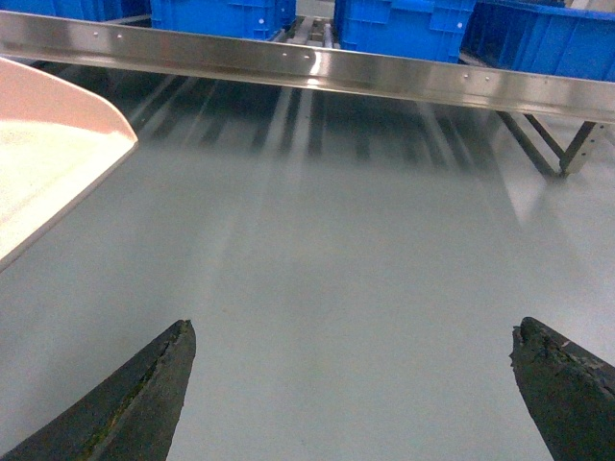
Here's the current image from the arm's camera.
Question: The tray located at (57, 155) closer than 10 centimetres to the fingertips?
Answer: No

